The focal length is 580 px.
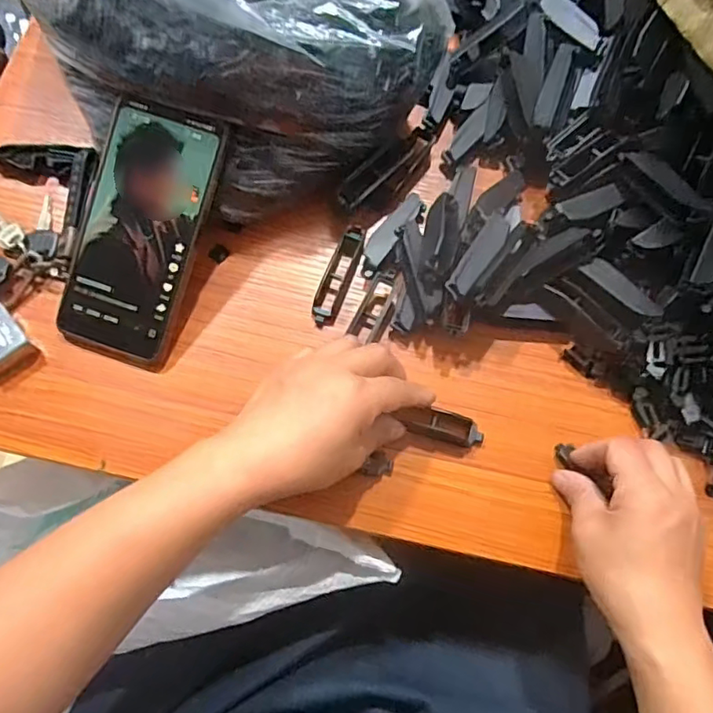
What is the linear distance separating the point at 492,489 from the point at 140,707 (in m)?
0.28

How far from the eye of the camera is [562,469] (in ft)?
1.23

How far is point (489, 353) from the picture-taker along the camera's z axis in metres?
0.41

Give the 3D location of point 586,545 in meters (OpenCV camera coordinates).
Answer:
(0.130, 0.106, 0.325)

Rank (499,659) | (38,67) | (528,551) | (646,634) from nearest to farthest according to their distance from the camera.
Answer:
(646,634) → (528,551) → (499,659) → (38,67)

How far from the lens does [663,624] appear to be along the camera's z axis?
293 millimetres

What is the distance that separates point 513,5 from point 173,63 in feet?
0.86

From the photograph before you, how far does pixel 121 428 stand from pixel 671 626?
342mm

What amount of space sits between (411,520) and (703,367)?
0.22 m

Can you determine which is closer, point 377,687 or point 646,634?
point 646,634

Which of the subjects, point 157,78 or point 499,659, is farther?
point 499,659

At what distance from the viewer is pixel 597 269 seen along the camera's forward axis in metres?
0.39

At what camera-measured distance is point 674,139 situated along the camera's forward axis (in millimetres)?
393

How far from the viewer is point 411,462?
0.38 metres

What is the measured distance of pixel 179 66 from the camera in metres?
0.36

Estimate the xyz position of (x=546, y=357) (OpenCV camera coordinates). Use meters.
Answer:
(0.135, 0.001, 0.411)

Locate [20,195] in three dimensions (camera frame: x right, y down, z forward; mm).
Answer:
(-262, -125, 449)

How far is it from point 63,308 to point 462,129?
323mm

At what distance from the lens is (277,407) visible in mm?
322

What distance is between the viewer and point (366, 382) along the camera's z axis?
1.084ft

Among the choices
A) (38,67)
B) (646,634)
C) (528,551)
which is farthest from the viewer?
(38,67)

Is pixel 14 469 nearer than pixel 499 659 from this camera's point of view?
No

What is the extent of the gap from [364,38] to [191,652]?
1.394ft
